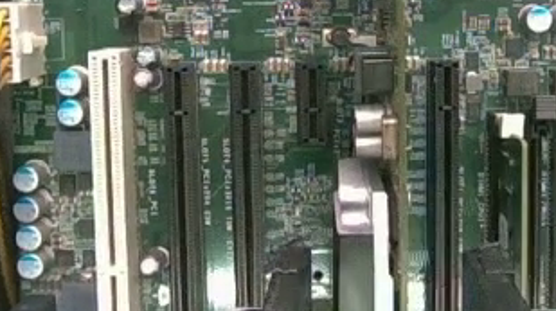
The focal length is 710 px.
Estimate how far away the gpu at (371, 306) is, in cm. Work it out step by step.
Actual span ~ 1.2 cm
Endpoints: (335, 306), (393, 306)
Apparent span = 393 - 335 = 58 px
Distance from the camera = focal length * actual span / apparent span = 710 * 1.2 / 58 = 14.7 cm
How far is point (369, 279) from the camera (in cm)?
15.2
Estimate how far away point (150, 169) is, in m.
0.22
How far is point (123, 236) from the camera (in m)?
0.21
